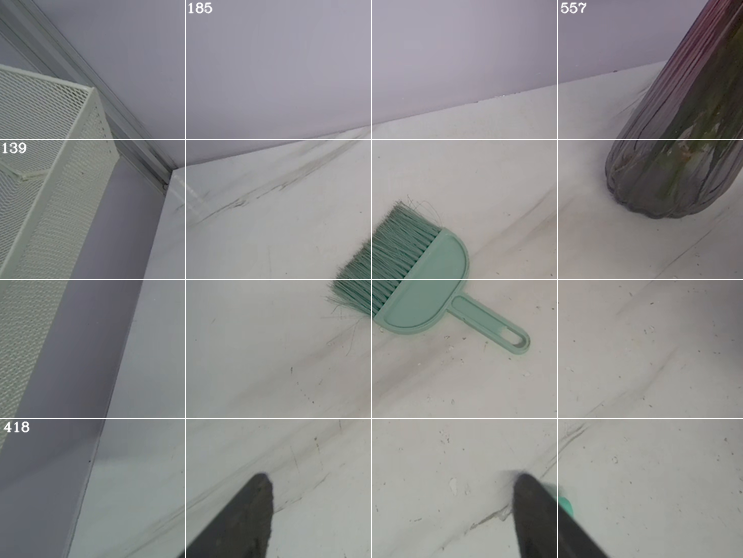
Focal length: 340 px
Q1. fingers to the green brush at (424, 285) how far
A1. 10.2 inches

